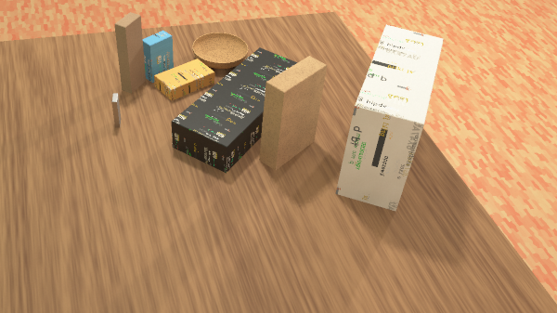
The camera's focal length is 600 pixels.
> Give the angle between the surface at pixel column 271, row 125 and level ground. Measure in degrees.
90°
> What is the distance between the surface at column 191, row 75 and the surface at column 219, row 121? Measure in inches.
6 in
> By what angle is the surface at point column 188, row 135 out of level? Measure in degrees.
89°
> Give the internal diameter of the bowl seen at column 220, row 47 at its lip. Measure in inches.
4 in
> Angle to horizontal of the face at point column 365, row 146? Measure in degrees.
90°
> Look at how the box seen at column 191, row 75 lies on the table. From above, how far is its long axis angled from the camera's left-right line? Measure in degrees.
42°
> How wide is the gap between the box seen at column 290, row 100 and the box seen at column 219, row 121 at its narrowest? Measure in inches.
1 in
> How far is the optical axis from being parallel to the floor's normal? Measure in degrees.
47°
